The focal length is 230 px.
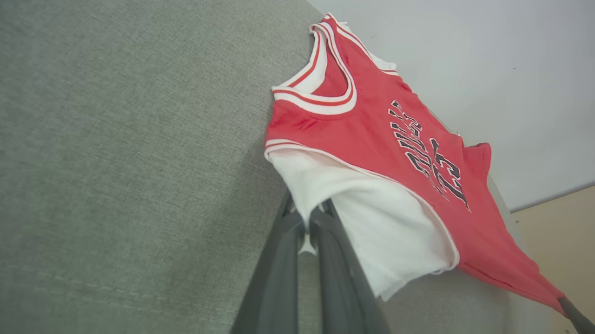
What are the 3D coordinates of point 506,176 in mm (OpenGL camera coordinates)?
(916, -2, -950)

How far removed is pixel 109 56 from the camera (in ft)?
0.414

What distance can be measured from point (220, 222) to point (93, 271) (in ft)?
0.192

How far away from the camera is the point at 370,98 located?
27.8 centimetres

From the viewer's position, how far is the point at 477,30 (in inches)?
21.67

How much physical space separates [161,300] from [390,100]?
333mm

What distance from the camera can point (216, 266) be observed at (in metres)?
0.121

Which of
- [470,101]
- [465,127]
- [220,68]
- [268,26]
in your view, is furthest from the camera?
[465,127]

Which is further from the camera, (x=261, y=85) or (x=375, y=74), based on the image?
(x=375, y=74)

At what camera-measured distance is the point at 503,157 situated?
34.13 inches

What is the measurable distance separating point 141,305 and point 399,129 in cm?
29.9

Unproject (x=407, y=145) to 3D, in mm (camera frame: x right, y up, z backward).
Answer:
(135, 38, -273)

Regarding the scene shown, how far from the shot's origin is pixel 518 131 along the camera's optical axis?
76.9cm

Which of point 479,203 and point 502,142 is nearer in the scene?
point 479,203

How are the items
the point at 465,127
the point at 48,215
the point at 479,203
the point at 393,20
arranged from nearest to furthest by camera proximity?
1. the point at 48,215
2. the point at 479,203
3. the point at 393,20
4. the point at 465,127

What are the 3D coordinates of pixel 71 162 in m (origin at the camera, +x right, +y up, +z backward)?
(-0.106, 0.007, -0.101)

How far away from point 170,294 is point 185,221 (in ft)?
0.118

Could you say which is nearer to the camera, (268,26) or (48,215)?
(48,215)

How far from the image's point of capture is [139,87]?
129mm

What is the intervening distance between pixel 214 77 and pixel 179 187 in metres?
0.085

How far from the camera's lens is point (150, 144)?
4.83 inches

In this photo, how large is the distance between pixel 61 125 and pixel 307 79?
181 mm

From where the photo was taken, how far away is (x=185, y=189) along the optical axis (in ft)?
0.409
